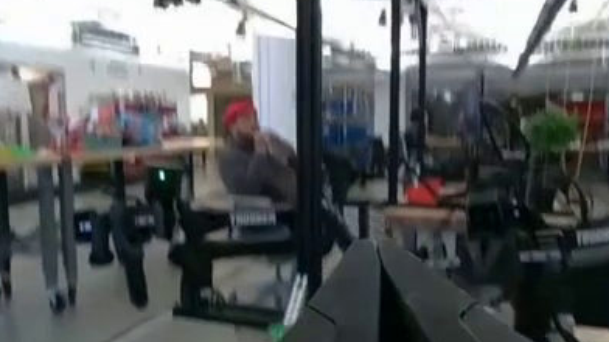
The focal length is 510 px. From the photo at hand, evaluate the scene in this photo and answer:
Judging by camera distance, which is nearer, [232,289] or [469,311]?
[469,311]

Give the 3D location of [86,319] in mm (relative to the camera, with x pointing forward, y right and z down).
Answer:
(2997, -1281, 876)

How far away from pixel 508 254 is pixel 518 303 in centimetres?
15.3

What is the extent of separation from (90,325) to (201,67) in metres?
2.452

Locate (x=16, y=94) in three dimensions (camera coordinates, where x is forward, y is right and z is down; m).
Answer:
(2.779, -1.545, -0.412)

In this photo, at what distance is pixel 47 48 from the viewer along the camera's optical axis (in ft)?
12.964

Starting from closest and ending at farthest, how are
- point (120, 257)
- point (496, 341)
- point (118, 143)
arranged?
point (496, 341), point (120, 257), point (118, 143)

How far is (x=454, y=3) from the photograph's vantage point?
14.115 ft

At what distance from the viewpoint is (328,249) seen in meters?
0.868

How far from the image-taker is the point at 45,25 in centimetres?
392.8

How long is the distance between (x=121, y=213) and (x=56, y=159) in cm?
218.2

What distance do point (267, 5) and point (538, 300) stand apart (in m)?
4.287

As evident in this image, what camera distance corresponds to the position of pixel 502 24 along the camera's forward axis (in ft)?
14.177

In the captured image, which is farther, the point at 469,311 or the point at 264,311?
the point at 264,311

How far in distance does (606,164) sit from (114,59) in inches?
171.41

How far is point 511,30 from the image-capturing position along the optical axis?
14.192 ft

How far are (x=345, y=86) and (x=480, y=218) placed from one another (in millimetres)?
3559

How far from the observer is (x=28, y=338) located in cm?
276.5

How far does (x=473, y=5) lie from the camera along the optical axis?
4.296 m

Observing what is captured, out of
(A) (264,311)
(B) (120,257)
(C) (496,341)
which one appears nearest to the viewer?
(C) (496,341)

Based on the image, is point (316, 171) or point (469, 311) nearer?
point (469, 311)

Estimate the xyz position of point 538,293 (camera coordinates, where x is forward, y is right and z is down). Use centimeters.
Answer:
(70.7, 34.1, 17.8)

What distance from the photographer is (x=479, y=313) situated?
0.070m
